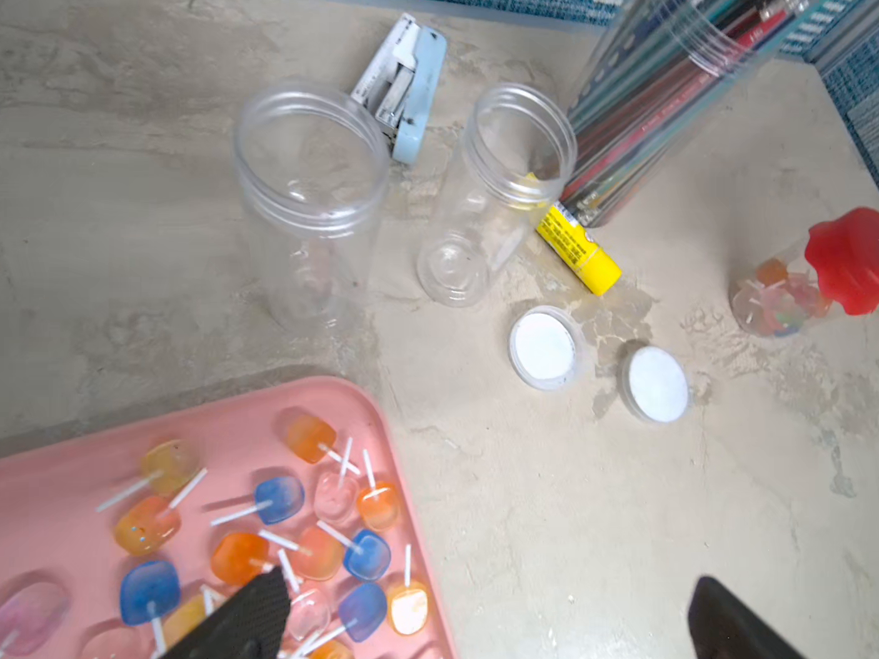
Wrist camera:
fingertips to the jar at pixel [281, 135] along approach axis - 9.8 centimetres.
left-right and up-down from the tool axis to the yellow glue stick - Right 5.2 centimetres, then up 3.0 centimetres.
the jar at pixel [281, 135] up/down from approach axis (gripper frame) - Up 8.7 centimetres.
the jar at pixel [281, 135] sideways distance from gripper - Left 7.1 centimetres.
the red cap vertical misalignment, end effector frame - Up 2.0 centimetres.
